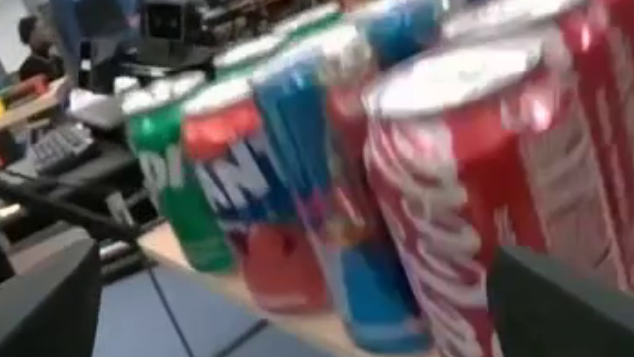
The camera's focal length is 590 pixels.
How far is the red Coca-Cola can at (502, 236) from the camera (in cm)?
22.4
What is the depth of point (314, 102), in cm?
29.7
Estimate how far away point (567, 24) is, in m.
0.256
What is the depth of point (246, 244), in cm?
40.0
